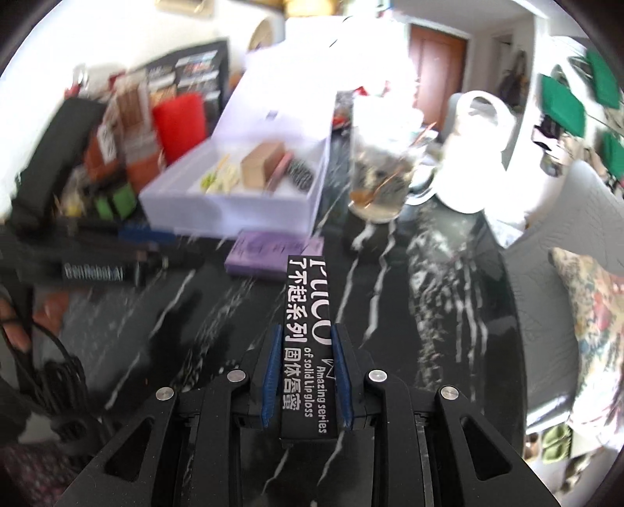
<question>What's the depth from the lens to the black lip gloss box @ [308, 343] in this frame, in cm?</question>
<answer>11.4 cm</answer>
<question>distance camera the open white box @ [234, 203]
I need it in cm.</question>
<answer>23.4 cm</answer>
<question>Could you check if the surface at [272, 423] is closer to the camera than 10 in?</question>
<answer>Yes</answer>
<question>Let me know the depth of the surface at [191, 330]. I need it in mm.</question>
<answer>189 mm</answer>
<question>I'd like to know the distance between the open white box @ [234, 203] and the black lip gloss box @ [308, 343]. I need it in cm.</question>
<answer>17.5 cm</answer>
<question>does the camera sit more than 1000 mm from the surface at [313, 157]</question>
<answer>No</answer>
